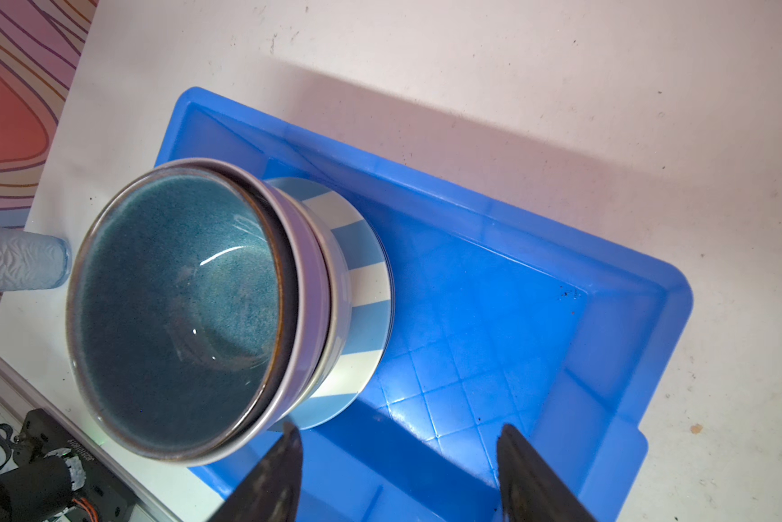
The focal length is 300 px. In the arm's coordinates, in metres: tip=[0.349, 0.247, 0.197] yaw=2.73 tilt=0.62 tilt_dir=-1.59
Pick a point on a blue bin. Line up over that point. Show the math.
Blue bin: at (539, 318)
Going straight down, the gripper lands at: (450, 351)
Gap right in the picture ~ 0.073 m
Gap up in the picture ~ 0.028 m
Picture right, in the arm's axes = (cos(yaw), sin(yaw)) = (cos(2.73), sin(2.73)) = (-0.916, 0.400)
Picture up, in the arm's axes = (-sin(yaw), cos(yaw)) = (-0.400, -0.916)
Move = gap right * picture right + gap up * picture up = 0.073 * (-0.916, 0.400) + 0.028 * (-0.400, -0.916) = (-0.078, 0.004) m
Target = tip + move = (0.349, 0.247) + (-0.078, 0.004) = (0.271, 0.251) m
Length of the move = sqrt((-0.078)**2 + 0.004**2) = 0.078 m
Lined up before moving (within 0.02 m)? 0.078 >= 0.02, so no
